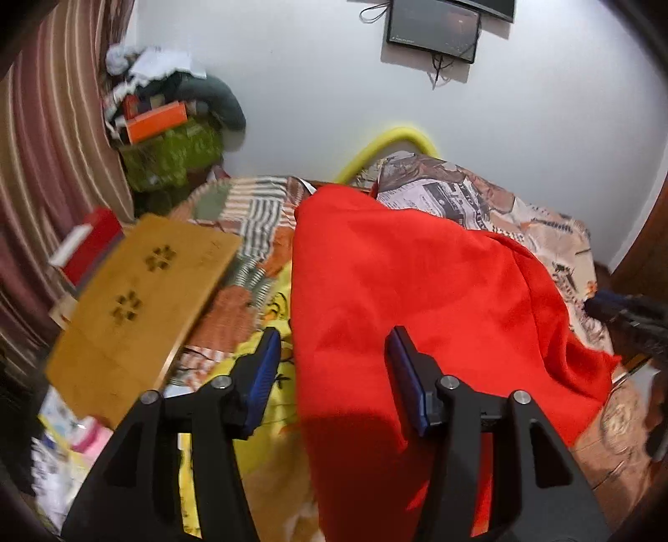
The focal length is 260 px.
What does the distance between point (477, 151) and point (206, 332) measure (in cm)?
134.1

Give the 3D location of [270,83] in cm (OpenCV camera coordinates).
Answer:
(-30.4, -89.3, 96.9)

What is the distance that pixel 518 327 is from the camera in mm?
137

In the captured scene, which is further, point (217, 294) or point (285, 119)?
point (285, 119)

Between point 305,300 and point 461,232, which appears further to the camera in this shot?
point 461,232

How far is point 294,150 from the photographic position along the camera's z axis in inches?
48.32

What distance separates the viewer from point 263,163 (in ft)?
4.263

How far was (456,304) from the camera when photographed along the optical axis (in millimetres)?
135

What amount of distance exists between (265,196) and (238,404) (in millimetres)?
695

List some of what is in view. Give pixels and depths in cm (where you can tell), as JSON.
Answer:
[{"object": "wooden tray", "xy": [137, 309], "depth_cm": 36.1}, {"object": "red box", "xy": [92, 242]}, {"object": "yellow sheet", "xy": [284, 367]}, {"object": "red cloth", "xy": [417, 284], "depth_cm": 12.9}]

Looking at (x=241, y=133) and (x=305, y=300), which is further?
(x=241, y=133)

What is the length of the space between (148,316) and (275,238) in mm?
360

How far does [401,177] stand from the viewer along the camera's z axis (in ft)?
1.536

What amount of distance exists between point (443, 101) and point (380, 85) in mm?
295

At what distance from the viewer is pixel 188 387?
0.323 m

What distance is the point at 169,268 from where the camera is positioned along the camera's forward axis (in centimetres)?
42.5

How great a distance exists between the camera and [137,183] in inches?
36.30

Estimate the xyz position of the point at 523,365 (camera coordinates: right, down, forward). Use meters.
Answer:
(0.116, 0.058, 0.118)
